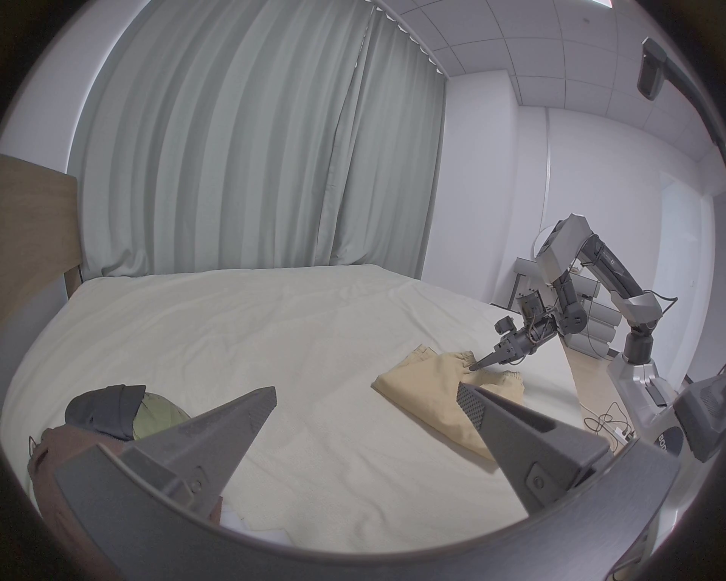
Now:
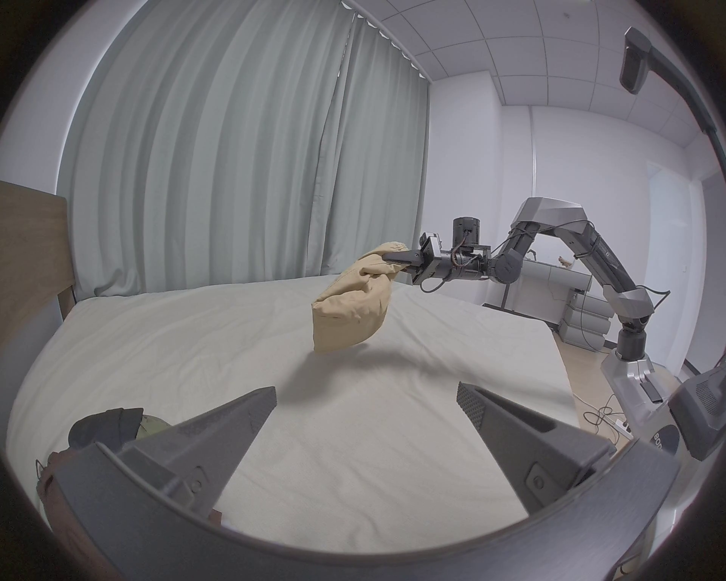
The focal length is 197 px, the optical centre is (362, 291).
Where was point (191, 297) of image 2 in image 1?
[199, 280]
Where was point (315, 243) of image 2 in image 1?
[326, 232]
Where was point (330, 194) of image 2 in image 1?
[342, 185]
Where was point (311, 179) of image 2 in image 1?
[324, 168]
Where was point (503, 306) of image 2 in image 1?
[509, 307]
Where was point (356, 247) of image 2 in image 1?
[366, 239]
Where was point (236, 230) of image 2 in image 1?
[248, 215]
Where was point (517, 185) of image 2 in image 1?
[530, 186]
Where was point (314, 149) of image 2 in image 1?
[329, 139]
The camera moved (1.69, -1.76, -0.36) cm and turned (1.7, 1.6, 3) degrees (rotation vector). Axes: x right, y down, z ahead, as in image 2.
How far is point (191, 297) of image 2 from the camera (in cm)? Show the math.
In image 1: (199, 280)
Lens distortion: too large to triangulate
Depth by eye ≈ 68.6 cm
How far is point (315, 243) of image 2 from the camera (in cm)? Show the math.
In image 1: (326, 232)
Lens distortion: small
With the camera's turn undone = (326, 232) rotated by (-1.7, -1.6, -3) degrees = (318, 240)
Parallax in x = 318 - 315 = 3 px, too small to triangulate
Depth by eye ≈ 131.6 cm
